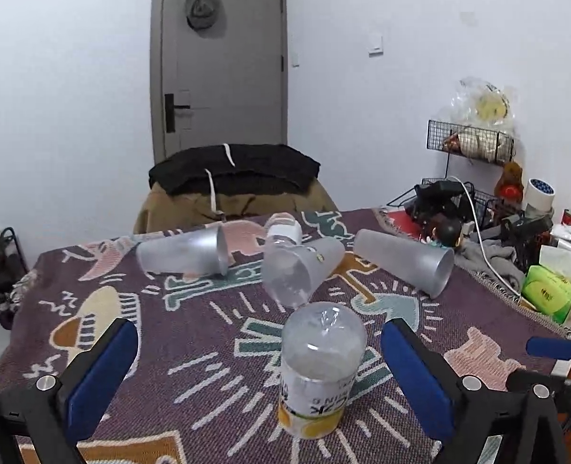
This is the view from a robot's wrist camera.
A string stretched from the spot at (264, 374) to the spot at (467, 324) would measure 307 mm.
The segment joining the spot at (122, 71) and the spot at (47, 159) has a length of 687 mm.
Of the spot at (246, 440) and the spot at (264, 374), nearest the camera position is the spot at (246, 440).
Taking depth into account, the spot at (246, 440) and the spot at (299, 353) are 126 mm apart.
The estimated depth of the spot at (299, 353) from the camera is 185 mm.
